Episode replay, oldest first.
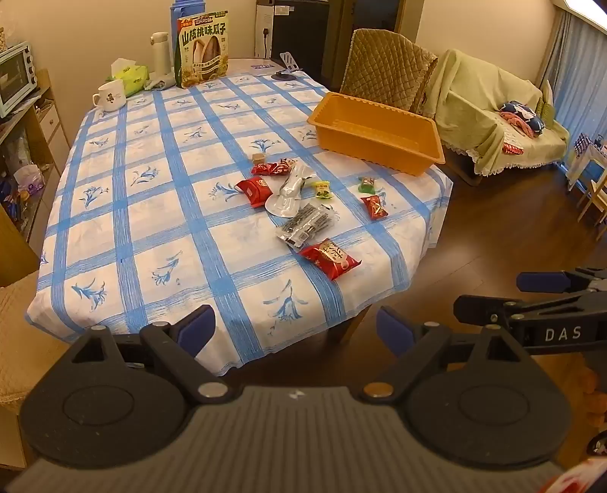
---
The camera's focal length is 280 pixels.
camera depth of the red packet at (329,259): 13.5 inches
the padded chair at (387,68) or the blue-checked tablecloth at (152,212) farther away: The padded chair
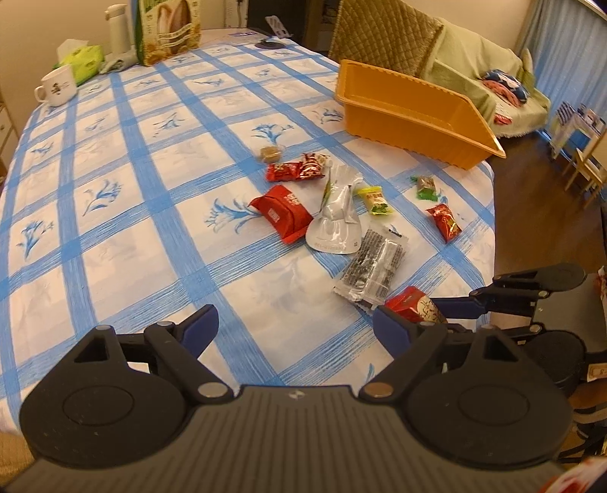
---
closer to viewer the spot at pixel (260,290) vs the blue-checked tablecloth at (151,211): The spot at pixel (260,290)
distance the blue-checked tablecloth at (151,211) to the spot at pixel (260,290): 5.9 inches
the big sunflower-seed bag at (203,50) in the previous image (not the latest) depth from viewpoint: 28.5 inches
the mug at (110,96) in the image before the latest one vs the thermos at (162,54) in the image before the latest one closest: The mug
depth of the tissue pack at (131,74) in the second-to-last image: 28.4 inches
